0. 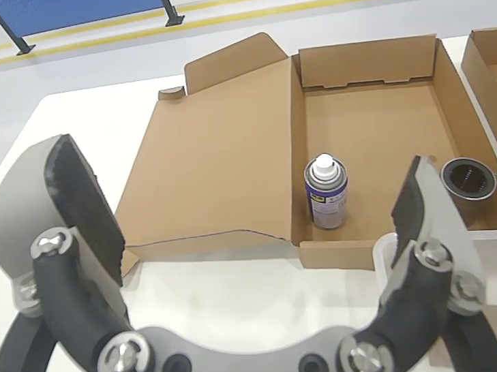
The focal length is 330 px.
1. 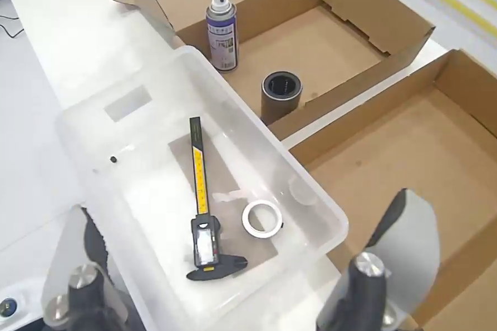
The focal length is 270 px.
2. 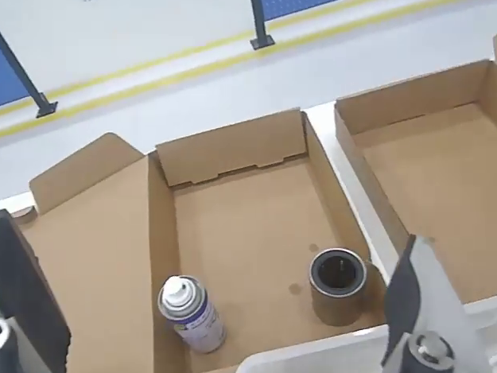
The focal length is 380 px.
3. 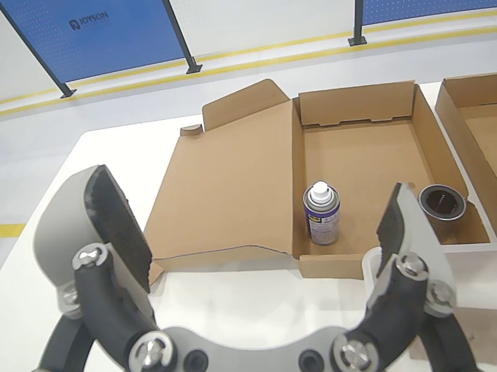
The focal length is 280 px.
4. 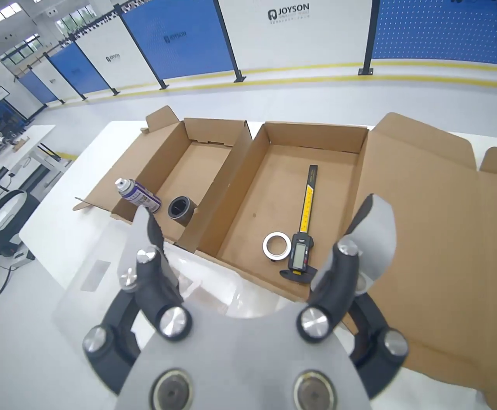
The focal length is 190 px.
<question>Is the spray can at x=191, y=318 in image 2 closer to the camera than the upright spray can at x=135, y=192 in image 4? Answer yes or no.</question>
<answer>yes</answer>
